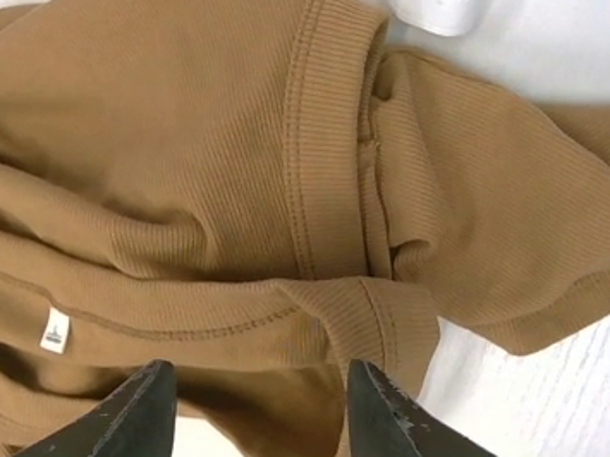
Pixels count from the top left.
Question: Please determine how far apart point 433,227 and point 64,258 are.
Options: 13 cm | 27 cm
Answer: 13 cm

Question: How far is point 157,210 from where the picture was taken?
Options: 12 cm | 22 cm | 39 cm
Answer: 22 cm

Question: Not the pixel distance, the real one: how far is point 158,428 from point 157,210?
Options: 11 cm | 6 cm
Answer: 11 cm

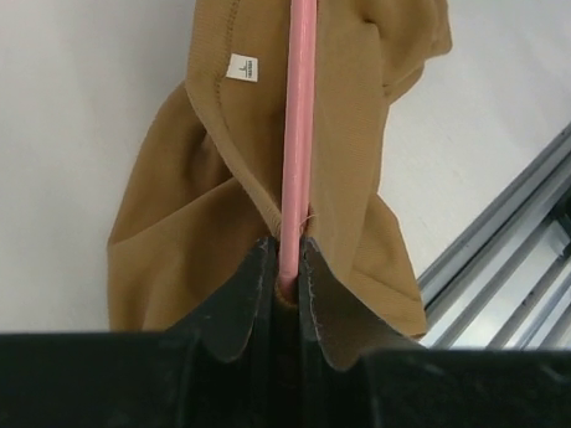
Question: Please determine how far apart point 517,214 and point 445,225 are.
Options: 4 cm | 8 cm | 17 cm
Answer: 8 cm

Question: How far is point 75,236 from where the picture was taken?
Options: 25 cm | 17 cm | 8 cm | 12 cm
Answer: 25 cm

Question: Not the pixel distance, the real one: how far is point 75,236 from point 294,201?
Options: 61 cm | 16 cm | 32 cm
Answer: 16 cm

